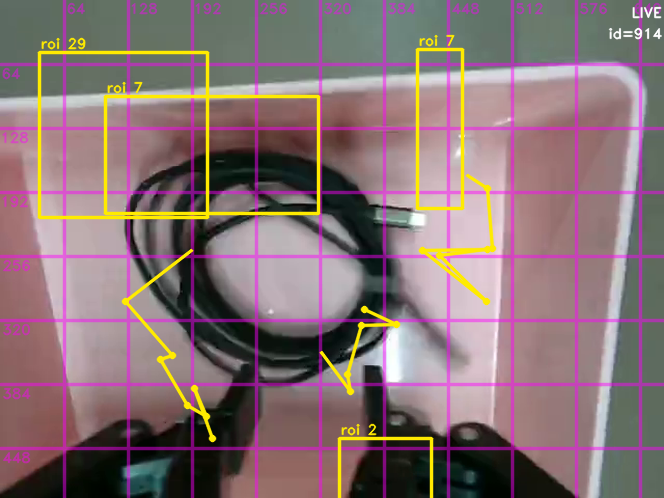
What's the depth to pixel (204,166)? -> 22.9 cm
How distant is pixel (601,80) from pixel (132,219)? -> 25.1 cm
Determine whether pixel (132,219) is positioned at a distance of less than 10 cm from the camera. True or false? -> false
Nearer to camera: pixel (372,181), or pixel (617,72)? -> pixel (617,72)
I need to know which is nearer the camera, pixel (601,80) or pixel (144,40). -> pixel (601,80)
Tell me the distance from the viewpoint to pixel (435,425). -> 27.8 cm
